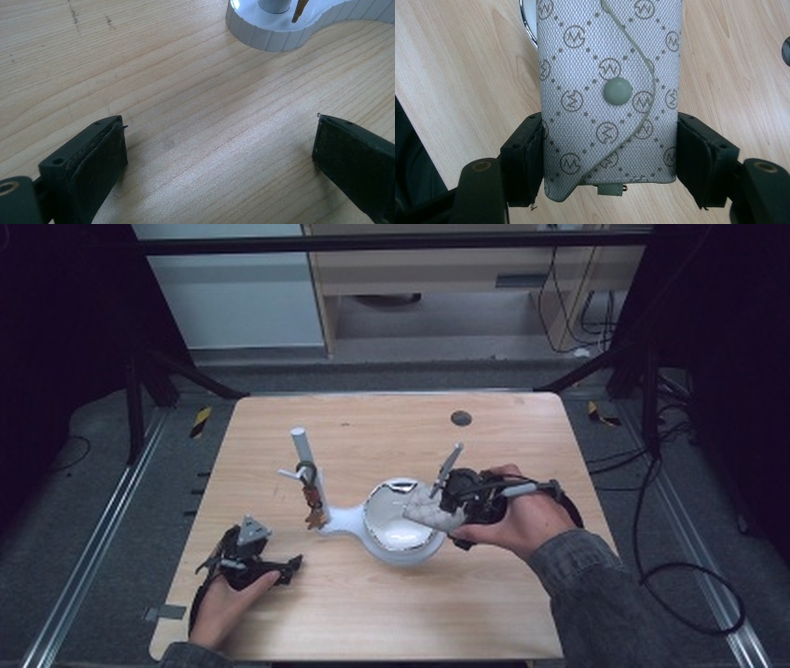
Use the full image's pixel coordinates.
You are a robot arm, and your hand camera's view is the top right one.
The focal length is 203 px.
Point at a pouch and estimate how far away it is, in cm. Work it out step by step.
Location: (608, 93)
Endpoints: (541, 100), (676, 100)
Apparent size = 676 - 541 = 135 px
Real size ≈ 5.5 cm
Depth = focal length × real size / apparent size = 203 × 5.5 / 135 = 8.3 cm
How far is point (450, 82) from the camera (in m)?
0.222
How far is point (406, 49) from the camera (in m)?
0.213
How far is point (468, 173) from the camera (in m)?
0.063
